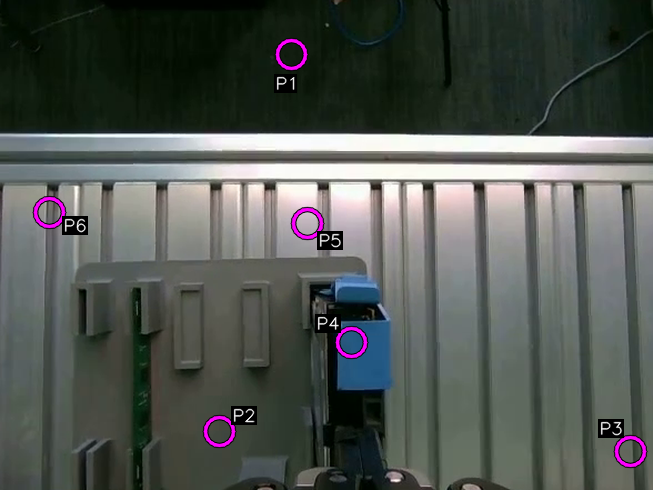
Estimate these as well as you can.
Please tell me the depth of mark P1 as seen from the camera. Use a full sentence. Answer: The distance from the camera to mark P1 is 120.6 cm.
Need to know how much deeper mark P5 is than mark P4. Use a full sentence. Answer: Taking mark P4 as the reference, mark P5 is farther away by 17.1 cm.
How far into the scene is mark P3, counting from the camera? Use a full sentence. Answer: From the viewpoint of this photo, mark P3 is 32.1 cm away.
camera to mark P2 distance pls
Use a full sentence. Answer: Seen from the camera, mark P2 lies at a depth of 30.2 cm.
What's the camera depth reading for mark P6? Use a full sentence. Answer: From the viewpoint of this photo, mark P6 is 31.8 cm away.
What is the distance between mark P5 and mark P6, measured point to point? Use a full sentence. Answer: The straight-line distance between mark P5 and mark P6 is 18.8 cm.
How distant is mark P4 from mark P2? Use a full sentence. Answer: distance from mark P2 to mark P4 is roughly 19.6 cm
